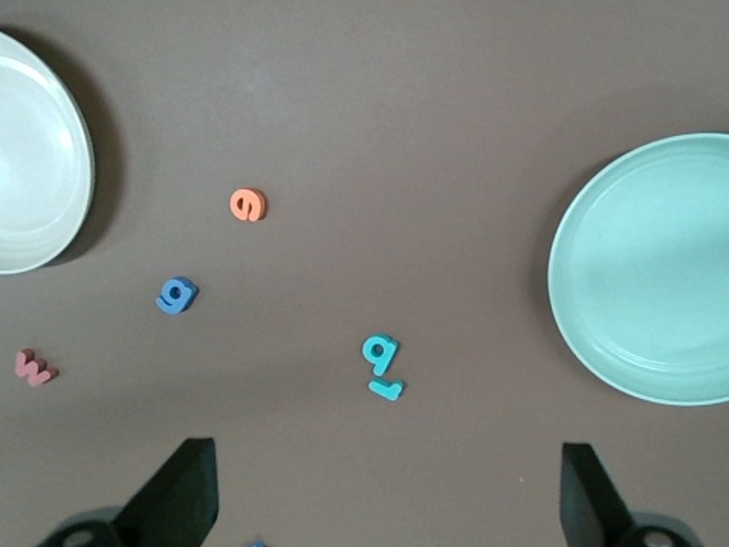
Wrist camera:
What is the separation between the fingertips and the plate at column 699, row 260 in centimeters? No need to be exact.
around 34 centimetres

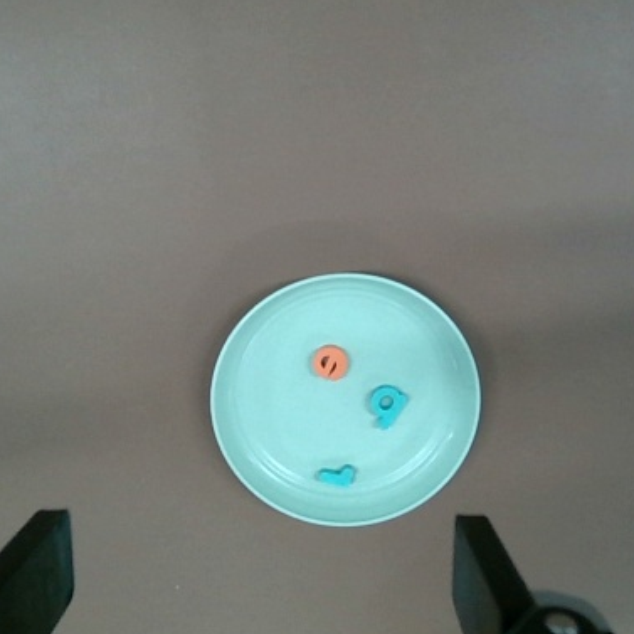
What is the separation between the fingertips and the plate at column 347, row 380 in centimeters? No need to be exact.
around 34 centimetres

